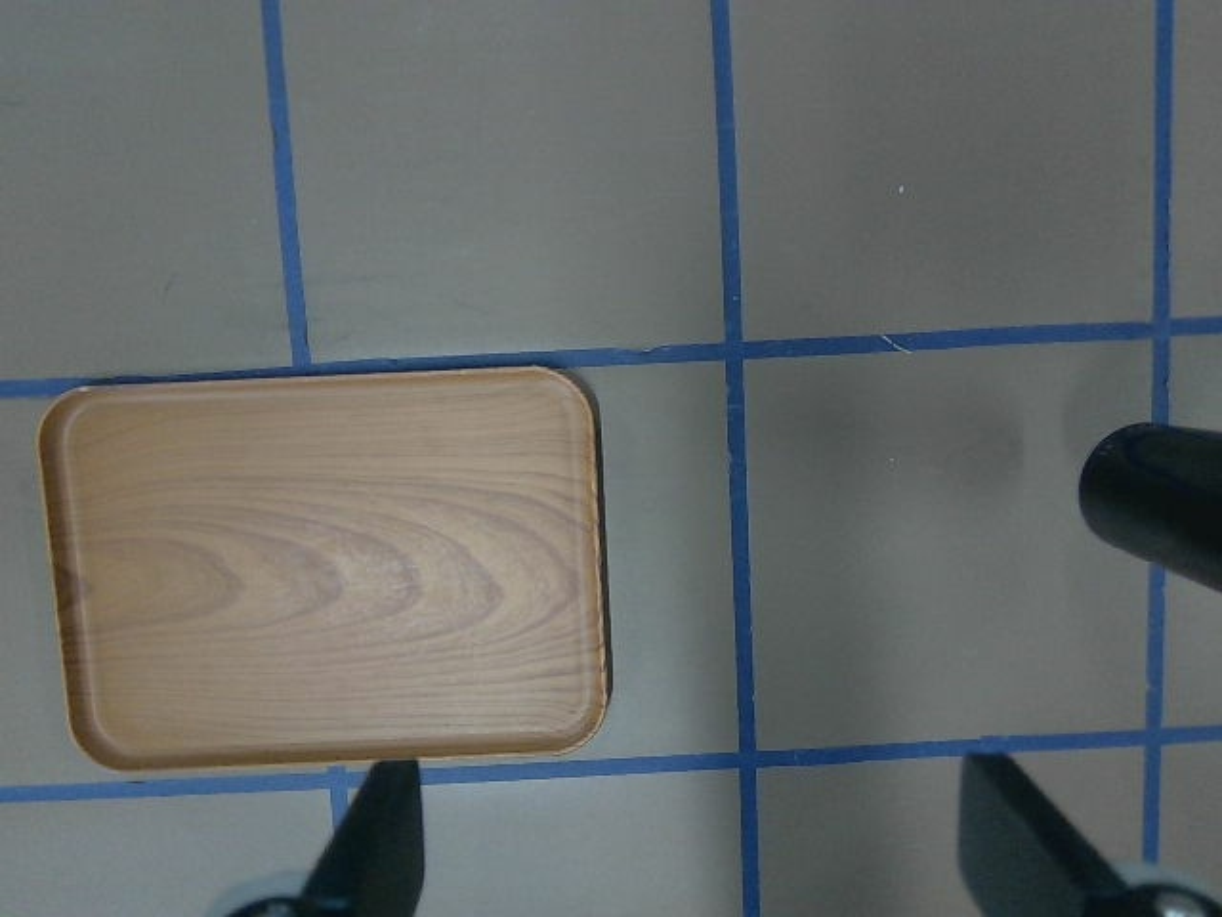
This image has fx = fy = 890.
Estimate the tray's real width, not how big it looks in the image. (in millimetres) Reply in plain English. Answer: Somewhere near 223 mm.
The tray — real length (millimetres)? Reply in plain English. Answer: Somewhere around 313 mm.
